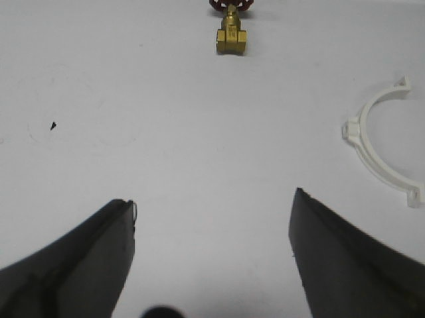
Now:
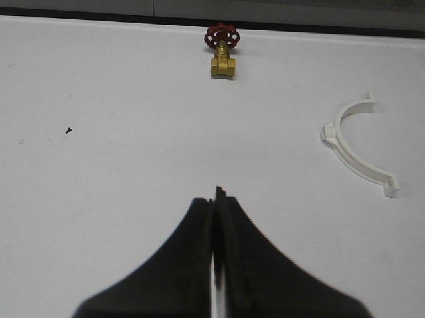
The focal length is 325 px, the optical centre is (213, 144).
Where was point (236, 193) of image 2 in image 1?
[242, 203]
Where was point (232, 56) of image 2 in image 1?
[242, 24]
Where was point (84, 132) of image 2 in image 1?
[71, 128]
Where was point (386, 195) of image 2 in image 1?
[408, 205]
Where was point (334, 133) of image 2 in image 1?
[358, 131]
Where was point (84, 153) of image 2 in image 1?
[73, 154]
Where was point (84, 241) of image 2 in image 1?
hidden
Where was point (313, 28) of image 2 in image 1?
out of view
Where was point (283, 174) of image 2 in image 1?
[296, 180]
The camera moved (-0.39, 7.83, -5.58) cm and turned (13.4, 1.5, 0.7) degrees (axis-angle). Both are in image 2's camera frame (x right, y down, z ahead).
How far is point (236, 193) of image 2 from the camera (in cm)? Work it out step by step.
Same point in image 1: (242, 203)
Lens distortion: small
Corrected for the turn = (242, 203) rotated by (-13.4, -1.5, -0.7) degrees = (236, 286)
Disparity in y = 286 − 193 = 93 px
Pixels from centre = 286 − 144 = 142 px
Depth = (focal length × move down − pixels from centre × move ahead) ÷ disparity = (325 × 7.83 − 142 × (-5.58)) ÷ 93 = (2544.75 − (-792.36)) ÷ 93 = 3337.11 ÷ 93 = 35.9 cm
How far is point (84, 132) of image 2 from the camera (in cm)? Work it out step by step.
Same point in image 1: (71, 128)
Lens distortion: small
Corrected for the turn = (71, 128) rotated by (-13.4, -1.5, -0.7) degrees = (59, 207)
Disparity in y = 207 − 132 = 75 px
Pixels from centre = 207 − 144 = 63 px
Depth = (focal length × move down − pixels from centre × move ahead) ÷ disparity = (325 × 7.83 − 63 × (-5.58)) ÷ 75 = (2544.75 − (-351.54)) ÷ 75 = 2896.29 ÷ 75 = 38.6 cm
